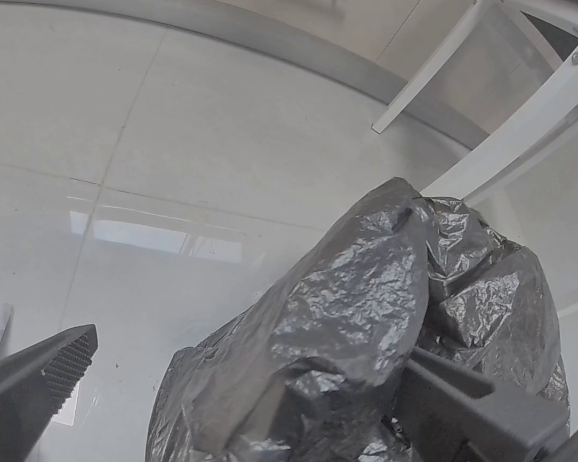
Query: What is the distance between the camera and point (129, 210)?
Result: 0.293 m
Query: please estimate depth for point (15, 24)
Result: 0.285 m
Query: Is the distance from the camera to point (146, 213) smaller than the distance from the camera to point (338, 162)?
Result: yes
Query: Depth estimate for point (3, 67), please.
Result: 0.251 m
Query: I'm checking: point (134, 420) further than 0.1 m from the camera?
Result: yes
Query: how far is it point (129, 210) to point (15, 24)
Result: 0.540 m
